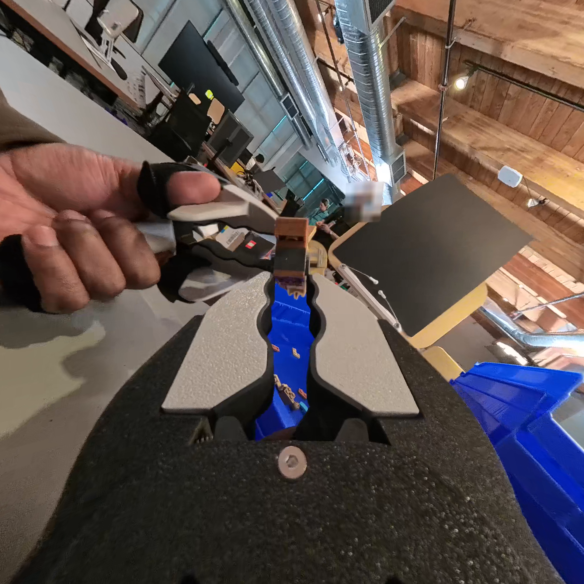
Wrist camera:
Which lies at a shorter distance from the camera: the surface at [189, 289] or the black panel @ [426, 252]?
surface at [189, 289]
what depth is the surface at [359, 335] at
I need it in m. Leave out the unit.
0.1
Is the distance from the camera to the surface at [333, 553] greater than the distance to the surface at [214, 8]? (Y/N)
N
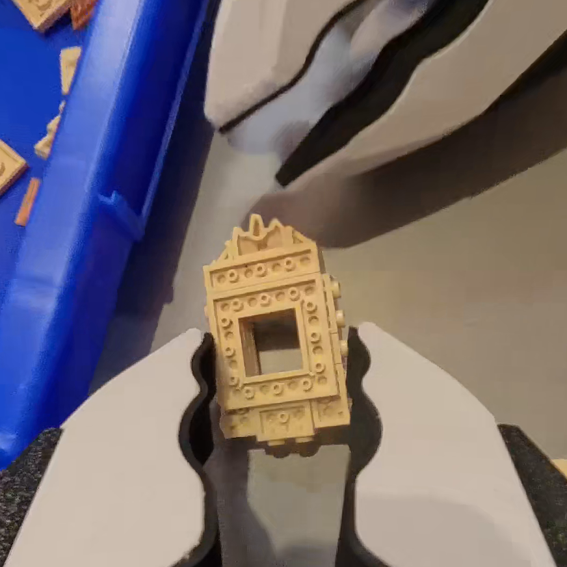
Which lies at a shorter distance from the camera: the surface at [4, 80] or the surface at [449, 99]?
surface at [449, 99]
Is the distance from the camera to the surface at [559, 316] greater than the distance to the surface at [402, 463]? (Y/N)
Y
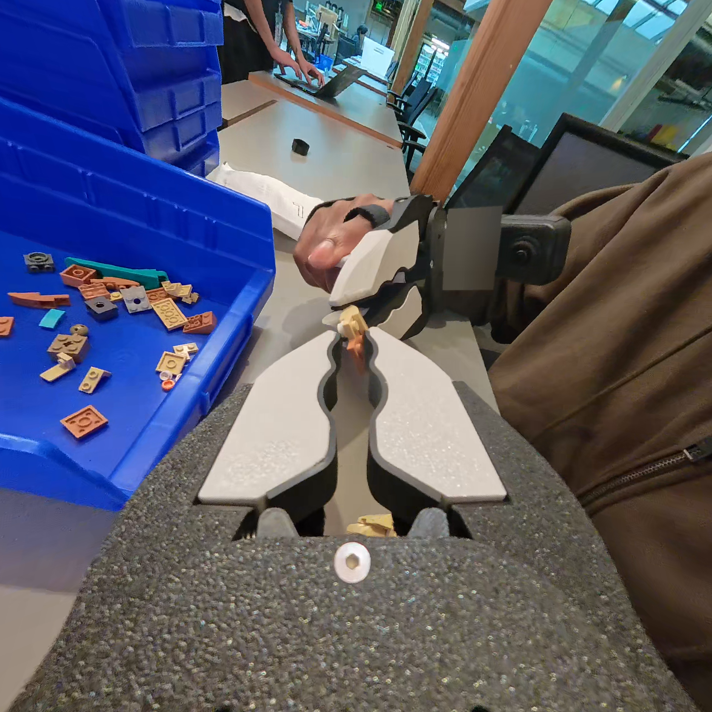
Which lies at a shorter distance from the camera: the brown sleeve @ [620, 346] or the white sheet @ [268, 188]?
brown sleeve
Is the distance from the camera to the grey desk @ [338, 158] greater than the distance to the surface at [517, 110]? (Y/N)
N
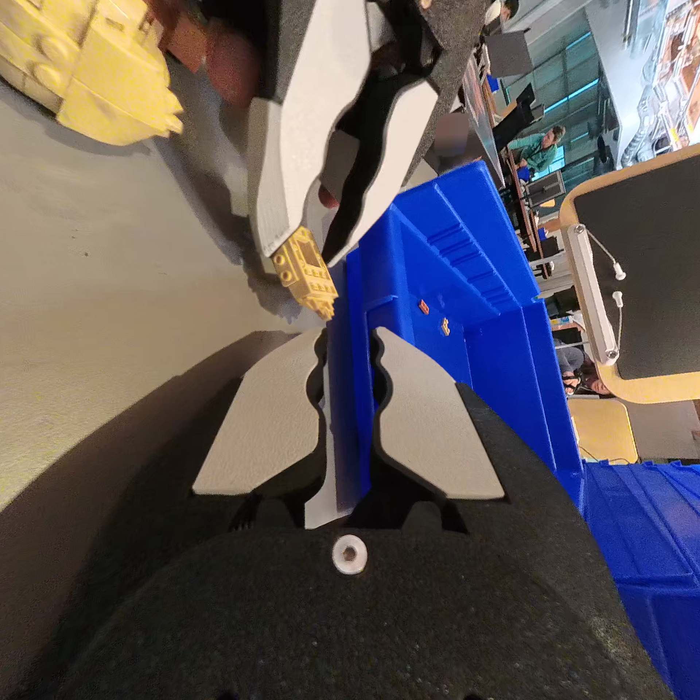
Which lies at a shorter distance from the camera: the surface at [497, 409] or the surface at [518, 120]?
surface at [497, 409]
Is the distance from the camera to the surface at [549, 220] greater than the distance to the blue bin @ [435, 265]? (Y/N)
Y
